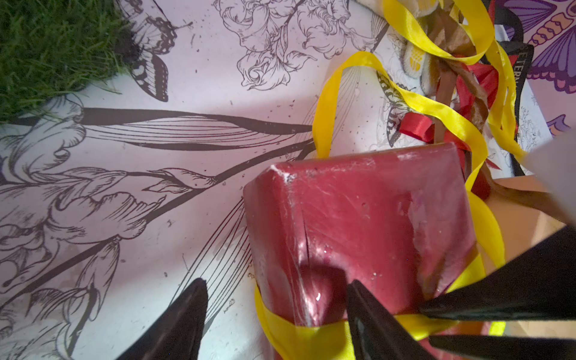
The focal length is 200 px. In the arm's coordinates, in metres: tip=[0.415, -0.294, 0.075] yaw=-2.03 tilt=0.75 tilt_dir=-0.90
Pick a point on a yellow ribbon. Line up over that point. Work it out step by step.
Yellow ribbon: pixel (305, 337)
Going straight down, the gripper lands at: (278, 290)
Error right in the image ≈ 0.008 m
Error up in the image ≈ -0.015 m
Image right, in the arm's axes = (cos(yaw), sin(yaw)) = (cos(-2.03), sin(-2.03)) = (-0.443, -0.896)
Image up, in the arm's axes = (-sin(yaw), cos(yaw)) = (0.896, -0.443)
Move = error right × image right + error up × image up = 0.008 × (-0.443, -0.896) + (-0.015) × (0.896, -0.443) = (-0.017, -0.001) m
New position = tip + move = (0.415, -0.294) + (-0.017, -0.001) = (0.398, -0.295) m
Length of the move = √((-0.017)² + (-0.001)²) = 0.017 m
Already lined up (within 0.02 m)? 0.017 < 0.02, so yes
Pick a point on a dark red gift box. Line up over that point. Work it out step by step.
Dark red gift box: pixel (373, 217)
Going straight down, the gripper lands at: (278, 290)
Error right in the image ≈ 0.044 m
Error up in the image ≈ 0.031 m
Image right, in the arm's axes = (cos(yaw), sin(yaw)) = (cos(-2.03), sin(-2.03)) = (-0.443, -0.896)
Image up, in the arm's axes = (-sin(yaw), cos(yaw)) = (0.896, -0.443)
Move = error right × image right + error up × image up = 0.044 × (-0.443, -0.896) + 0.031 × (0.896, -0.443) = (0.008, -0.053) m
New position = tip + move = (0.415, -0.294) + (0.008, -0.053) = (0.423, -0.347) m
Length of the move = √(0.008² + (-0.053)²) = 0.054 m
Already lined up (within 0.02 m)? 0.054 ≥ 0.02, so no
